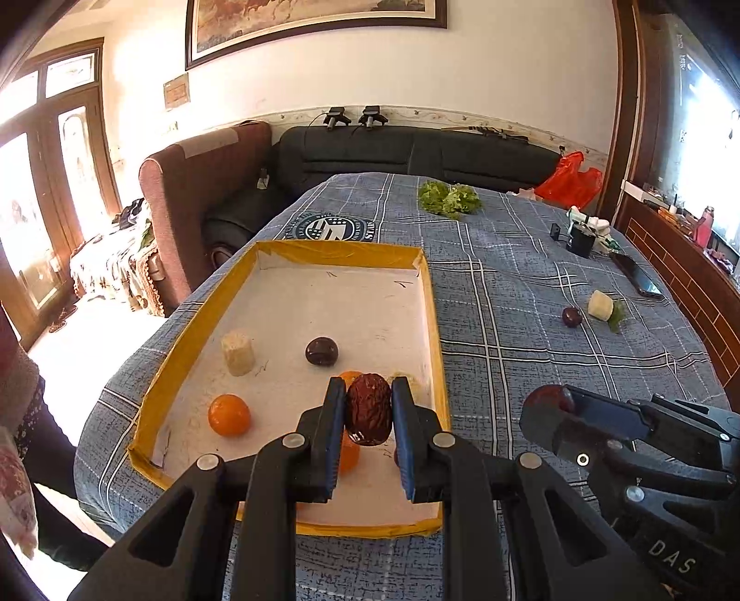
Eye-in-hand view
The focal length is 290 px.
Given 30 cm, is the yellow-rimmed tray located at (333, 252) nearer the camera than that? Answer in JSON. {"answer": false}
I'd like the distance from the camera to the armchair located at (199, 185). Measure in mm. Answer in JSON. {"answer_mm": 1087}
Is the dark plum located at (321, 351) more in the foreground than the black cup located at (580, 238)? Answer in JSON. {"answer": true}
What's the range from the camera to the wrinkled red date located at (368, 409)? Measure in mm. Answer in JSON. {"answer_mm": 105}
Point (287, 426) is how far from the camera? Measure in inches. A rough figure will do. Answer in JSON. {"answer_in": 8}
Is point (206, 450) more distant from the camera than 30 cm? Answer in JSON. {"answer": false}
